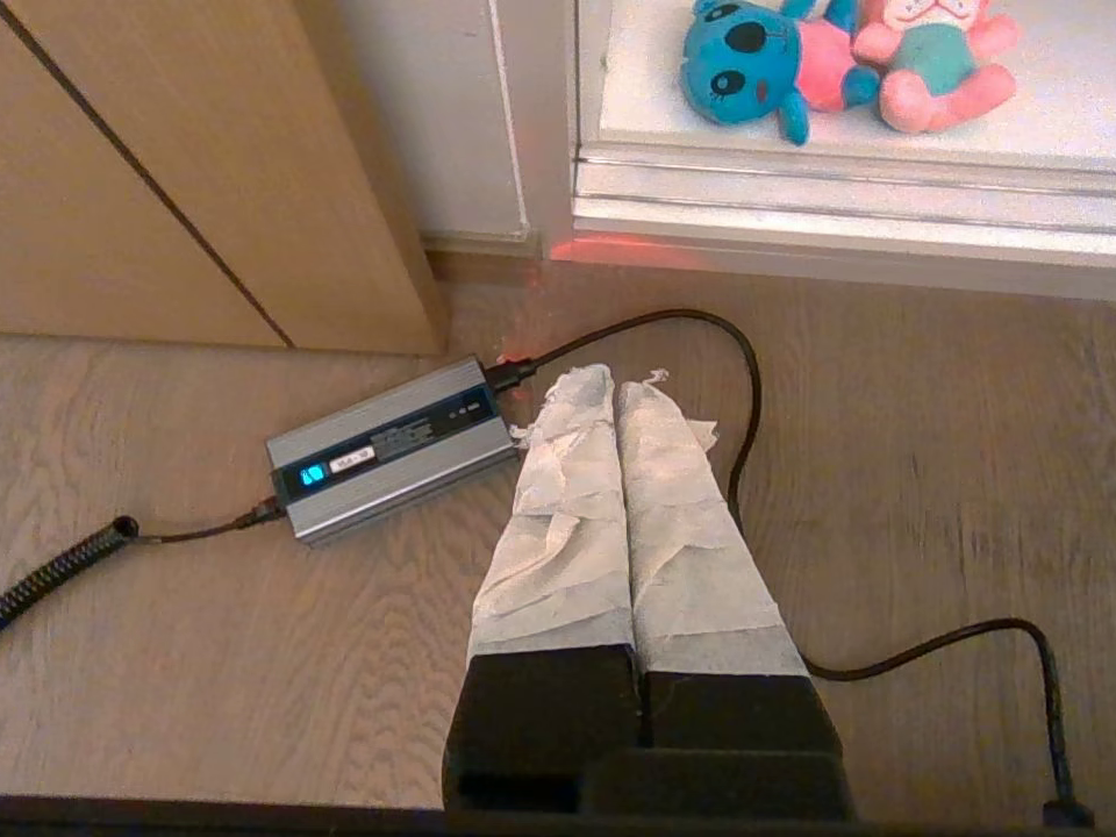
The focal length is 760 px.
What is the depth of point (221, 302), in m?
0.708
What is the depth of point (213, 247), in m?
0.614
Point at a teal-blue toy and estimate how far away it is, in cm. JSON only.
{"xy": [768, 59], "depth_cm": 71.4}
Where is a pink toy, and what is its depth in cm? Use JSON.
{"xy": [934, 38], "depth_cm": 71.8}
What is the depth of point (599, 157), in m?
0.795
